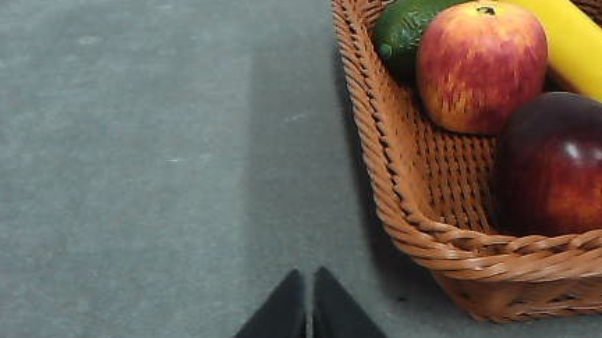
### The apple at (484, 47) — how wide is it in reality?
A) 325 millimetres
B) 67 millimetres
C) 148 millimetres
B

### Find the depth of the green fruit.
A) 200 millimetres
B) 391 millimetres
B

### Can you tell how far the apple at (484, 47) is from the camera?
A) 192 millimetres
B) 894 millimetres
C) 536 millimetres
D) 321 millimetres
D

